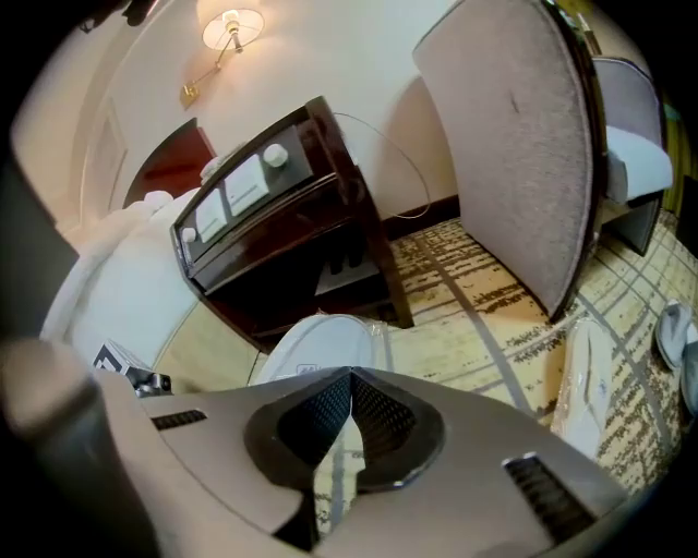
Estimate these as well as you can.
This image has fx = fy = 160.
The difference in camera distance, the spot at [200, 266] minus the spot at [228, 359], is -102 mm.
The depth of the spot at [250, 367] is 478 mm.
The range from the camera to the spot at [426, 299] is 437 mm.
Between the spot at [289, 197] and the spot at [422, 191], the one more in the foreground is the spot at [289, 197].
